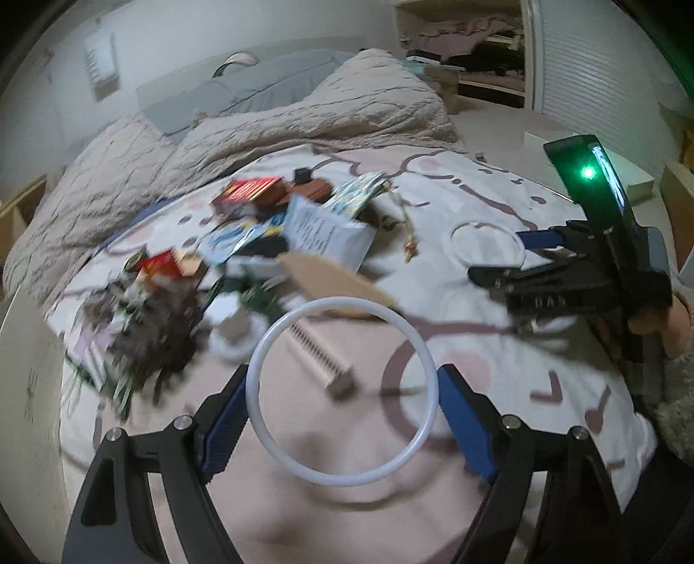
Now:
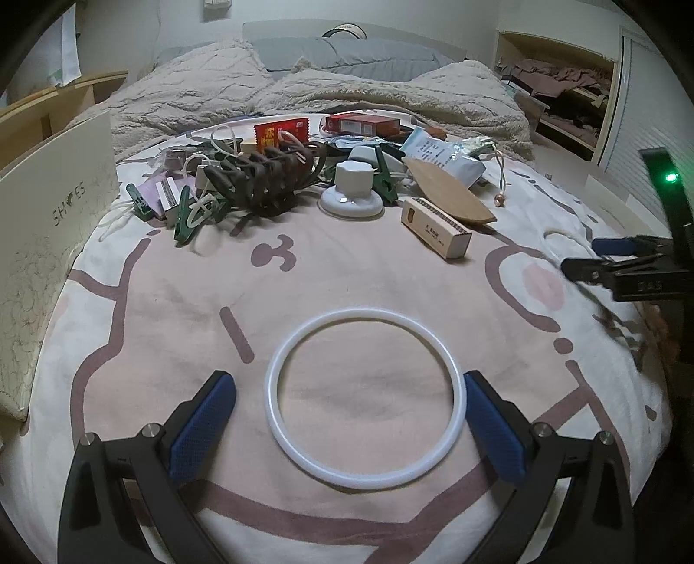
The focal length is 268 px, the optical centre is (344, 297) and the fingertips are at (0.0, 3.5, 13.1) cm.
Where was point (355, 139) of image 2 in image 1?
[236, 231]
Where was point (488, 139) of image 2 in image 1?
[378, 176]
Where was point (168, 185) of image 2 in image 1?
[93, 354]
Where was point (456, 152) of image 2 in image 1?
[337, 220]
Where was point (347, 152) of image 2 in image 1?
[223, 268]
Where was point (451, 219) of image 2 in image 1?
[327, 354]
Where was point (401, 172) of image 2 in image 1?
[278, 274]
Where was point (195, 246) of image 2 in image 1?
[132, 422]
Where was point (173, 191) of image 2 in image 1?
[98, 364]
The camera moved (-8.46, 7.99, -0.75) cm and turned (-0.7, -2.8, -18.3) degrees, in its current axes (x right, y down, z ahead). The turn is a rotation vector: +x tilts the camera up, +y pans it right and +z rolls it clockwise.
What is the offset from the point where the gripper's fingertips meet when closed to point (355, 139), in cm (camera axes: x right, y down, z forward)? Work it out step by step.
Same point in image 1: (236, 231)
Lens distortion: too large to triangulate
Depth ≈ 26.7 cm
Right of the camera ≈ 1.3 cm
Down from the camera ≈ -18.2 cm
From the fingertips = (right, down, depth) - fingertips = (1.3, -18.2, 26.7) - (0.0, 3.5, 13.1) = (1.3, -21.7, 13.6) cm
Between the fingers? no
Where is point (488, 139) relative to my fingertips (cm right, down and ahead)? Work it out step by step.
Same point in image 1: (378, 176)
Lens distortion: too large to triangulate
Depth ≈ 21.8 cm
Right of the camera ≈ 15.4 cm
Down from the camera ≈ -16.9 cm
From the fingertips = (right, down, depth) - fingertips = (15.4, -16.9, 21.8) - (0.0, 3.5, 13.1) = (15.4, -20.4, 8.7) cm
Between the fingers? no
